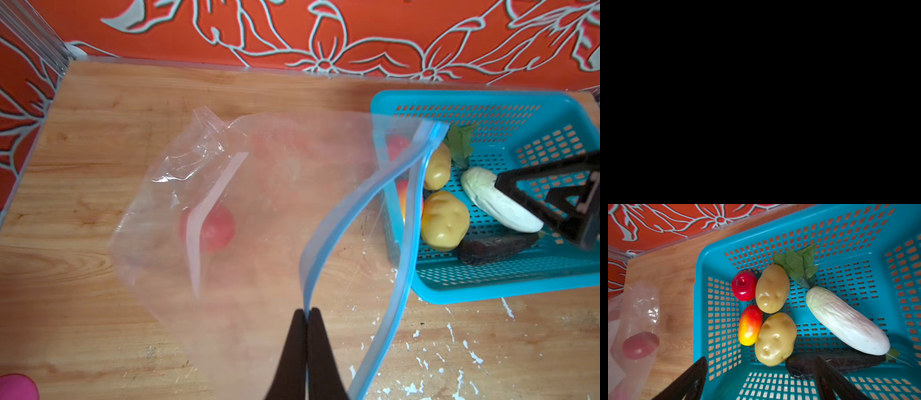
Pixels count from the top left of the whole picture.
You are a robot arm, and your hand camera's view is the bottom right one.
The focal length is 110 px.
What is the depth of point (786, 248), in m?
0.197
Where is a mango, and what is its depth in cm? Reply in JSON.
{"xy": [750, 325], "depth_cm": 21.3}
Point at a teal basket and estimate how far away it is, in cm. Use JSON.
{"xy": [777, 224], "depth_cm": 16.0}
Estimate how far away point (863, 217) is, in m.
0.148
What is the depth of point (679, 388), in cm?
6.3
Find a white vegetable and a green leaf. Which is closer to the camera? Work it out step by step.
White vegetable: pixel (845, 321), depth: about 16.3 cm
Green leaf: pixel (799, 263), depth: about 20.6 cm
Depths: 16.3 < 20.6
Answer: white vegetable
